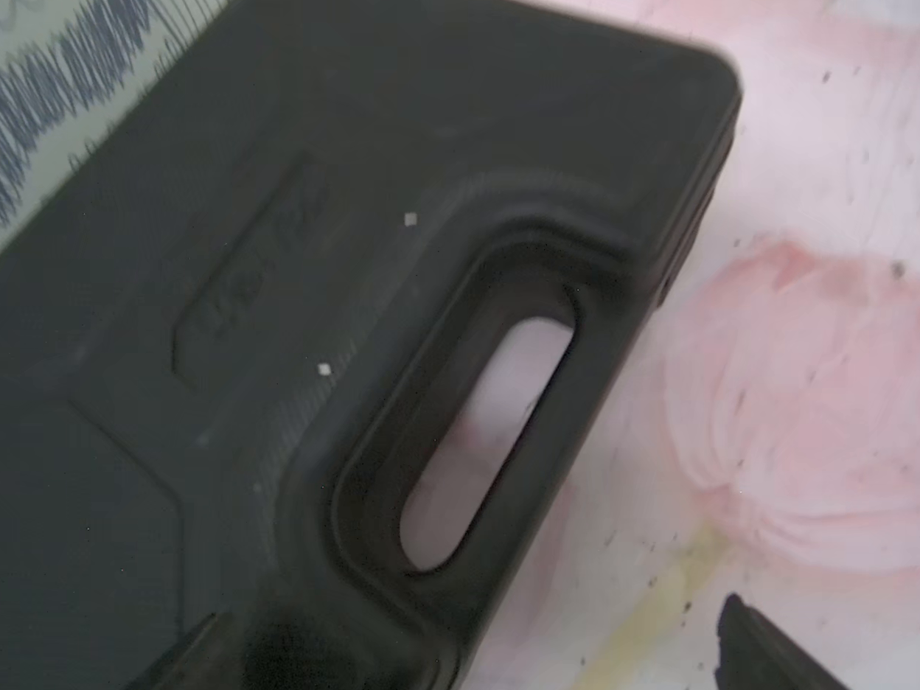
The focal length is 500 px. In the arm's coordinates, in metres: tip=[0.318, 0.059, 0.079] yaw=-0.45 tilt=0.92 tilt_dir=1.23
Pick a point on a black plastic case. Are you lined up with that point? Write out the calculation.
Black plastic case: at (410, 163)
Where the gripper would land if it went straight down: (512, 628)
Offset right in the image ≈ -0.018 m
Offset up in the image ≈ 0.108 m
Image right, in the arm's axes = (cos(yaw), sin(yaw)) = (cos(-0.45), sin(-0.45)) = (0.900, -0.435)
Image up, in the arm's axes = (-sin(yaw), cos(yaw)) = (0.435, 0.900)
Move = offset right × image right + offset up × image up = -0.018 × (0.900, -0.435) + 0.108 × (0.435, 0.900) = (0.031, 0.105) m
Target = tip + move = (0.318, 0.059) + (0.031, 0.105) = (0.349, 0.164) m
Length of the move = √(0.031² + 0.105²) = 0.109 m
Lined up (within 0.02 m)? 0.109 ≥ 0.02, so no
